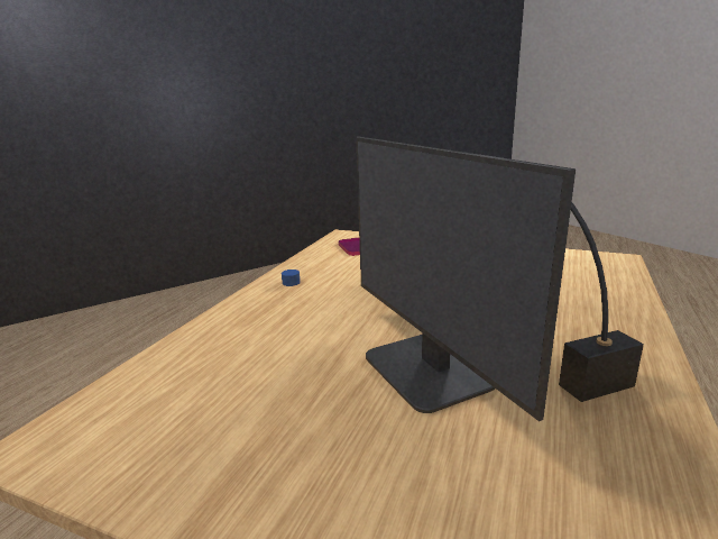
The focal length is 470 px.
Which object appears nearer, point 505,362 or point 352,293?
point 505,362

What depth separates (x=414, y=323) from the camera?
2.910 ft

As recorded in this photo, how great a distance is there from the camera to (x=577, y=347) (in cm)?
77.7

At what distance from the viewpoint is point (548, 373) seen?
1.980ft

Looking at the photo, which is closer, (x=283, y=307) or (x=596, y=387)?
(x=596, y=387)

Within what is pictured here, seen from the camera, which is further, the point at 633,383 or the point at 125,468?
the point at 633,383

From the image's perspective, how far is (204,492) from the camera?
2.063ft

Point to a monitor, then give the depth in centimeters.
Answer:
[463, 270], 71.5 centimeters

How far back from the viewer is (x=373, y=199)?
947mm

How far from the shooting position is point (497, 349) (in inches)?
26.68

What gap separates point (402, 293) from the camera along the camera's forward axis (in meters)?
0.908

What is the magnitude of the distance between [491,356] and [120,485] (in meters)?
0.552

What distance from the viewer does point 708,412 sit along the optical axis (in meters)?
0.746

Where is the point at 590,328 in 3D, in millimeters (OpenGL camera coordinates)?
(501, -127, -1015)

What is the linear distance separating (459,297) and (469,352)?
8.9cm

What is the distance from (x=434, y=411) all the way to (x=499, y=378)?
0.136 m

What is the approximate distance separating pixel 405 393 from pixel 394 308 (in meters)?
0.200

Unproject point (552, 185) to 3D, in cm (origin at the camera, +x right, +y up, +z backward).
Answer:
(22.1, 9.5, -53.5)
